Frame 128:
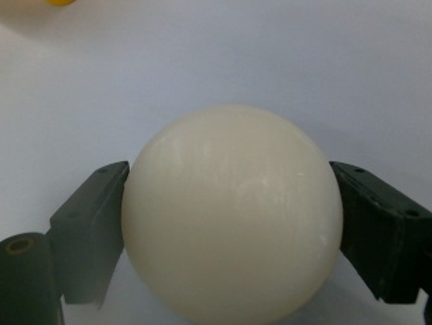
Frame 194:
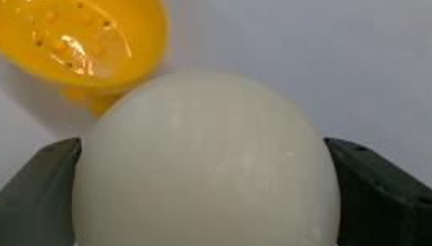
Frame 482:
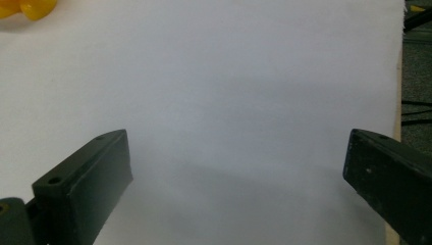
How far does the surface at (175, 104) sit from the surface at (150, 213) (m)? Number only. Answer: 0.069
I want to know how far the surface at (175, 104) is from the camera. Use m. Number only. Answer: 0.149
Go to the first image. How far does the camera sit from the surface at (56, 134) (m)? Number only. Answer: 0.139
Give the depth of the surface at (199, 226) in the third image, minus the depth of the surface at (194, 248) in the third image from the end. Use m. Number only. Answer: 0.038
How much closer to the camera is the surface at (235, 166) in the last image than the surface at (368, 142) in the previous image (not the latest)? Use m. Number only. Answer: 0.079
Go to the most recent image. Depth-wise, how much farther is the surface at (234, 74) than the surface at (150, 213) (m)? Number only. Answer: 0.042
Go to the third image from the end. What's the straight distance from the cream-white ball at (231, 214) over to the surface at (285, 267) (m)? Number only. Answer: 0.017
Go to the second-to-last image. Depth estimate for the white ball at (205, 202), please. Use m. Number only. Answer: 0.067
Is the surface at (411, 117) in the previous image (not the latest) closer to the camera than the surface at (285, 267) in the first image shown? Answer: No.
